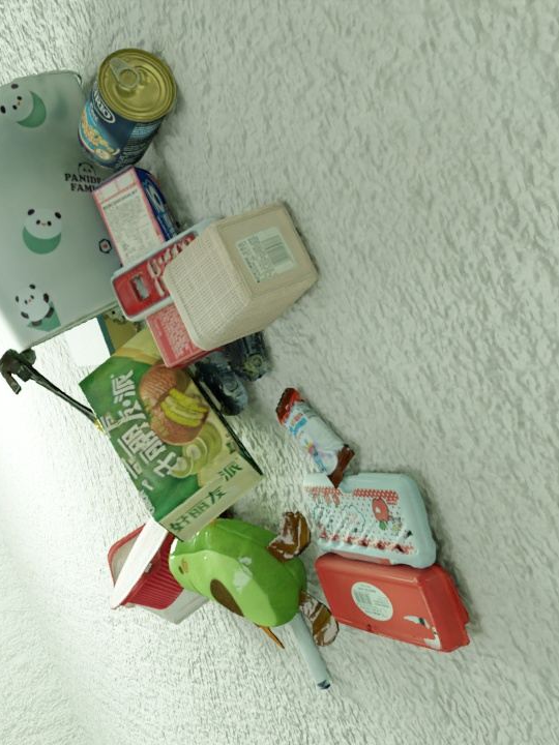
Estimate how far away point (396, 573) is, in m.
0.841
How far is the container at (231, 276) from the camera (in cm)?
83.2
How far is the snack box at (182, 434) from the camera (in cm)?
103.7
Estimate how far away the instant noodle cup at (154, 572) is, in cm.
136.0
